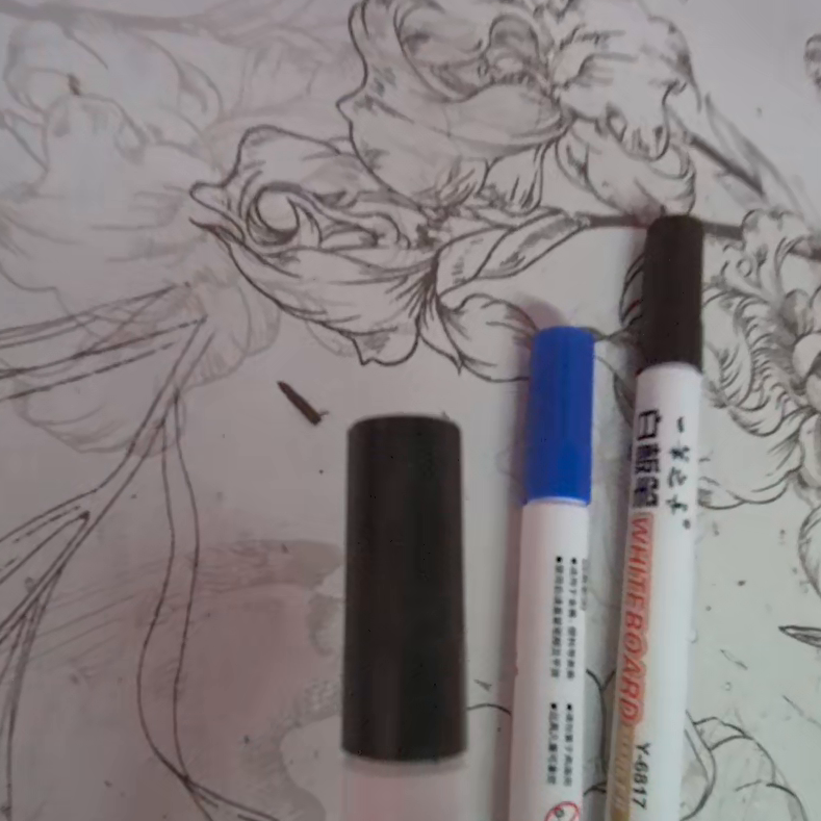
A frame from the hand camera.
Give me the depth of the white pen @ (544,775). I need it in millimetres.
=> 131 mm
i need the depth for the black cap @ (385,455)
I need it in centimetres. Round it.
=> 7 cm
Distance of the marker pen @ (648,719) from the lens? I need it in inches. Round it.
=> 5 in
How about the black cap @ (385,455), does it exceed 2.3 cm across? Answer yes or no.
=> no
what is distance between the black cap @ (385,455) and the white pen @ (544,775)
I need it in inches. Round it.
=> 3 in
